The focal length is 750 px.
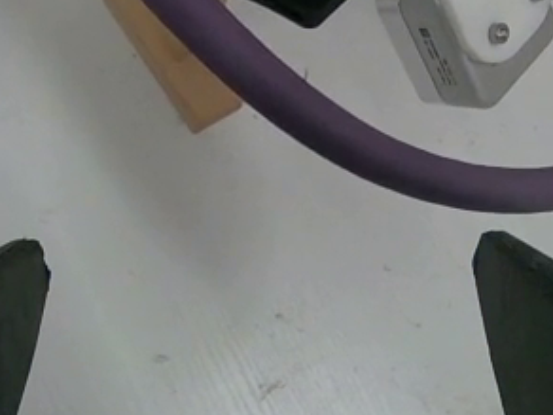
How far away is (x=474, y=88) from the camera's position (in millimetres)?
199

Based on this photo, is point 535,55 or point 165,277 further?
point 165,277

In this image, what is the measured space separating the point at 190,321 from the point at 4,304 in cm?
23.0

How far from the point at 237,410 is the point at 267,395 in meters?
0.016

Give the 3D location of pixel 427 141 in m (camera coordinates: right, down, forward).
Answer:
(0.084, -0.037, 0.414)

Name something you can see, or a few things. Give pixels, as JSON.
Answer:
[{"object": "purple cable", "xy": [302, 101]}]

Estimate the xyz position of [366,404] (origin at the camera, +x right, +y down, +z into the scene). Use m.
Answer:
(0.043, 0.094, 0.366)

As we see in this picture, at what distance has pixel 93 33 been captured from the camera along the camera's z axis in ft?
1.259

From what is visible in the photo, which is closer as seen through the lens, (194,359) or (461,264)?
(194,359)

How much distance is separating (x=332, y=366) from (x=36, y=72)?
20.5 cm

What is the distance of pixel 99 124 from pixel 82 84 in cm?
2.3

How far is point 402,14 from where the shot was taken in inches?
7.73

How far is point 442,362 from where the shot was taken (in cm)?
38.1

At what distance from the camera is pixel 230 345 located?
1.176 ft

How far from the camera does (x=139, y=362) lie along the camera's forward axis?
0.347 meters

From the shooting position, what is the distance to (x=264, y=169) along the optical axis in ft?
1.268

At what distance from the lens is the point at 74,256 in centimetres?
35.2

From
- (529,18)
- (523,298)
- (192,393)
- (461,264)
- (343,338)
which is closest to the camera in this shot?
(523,298)
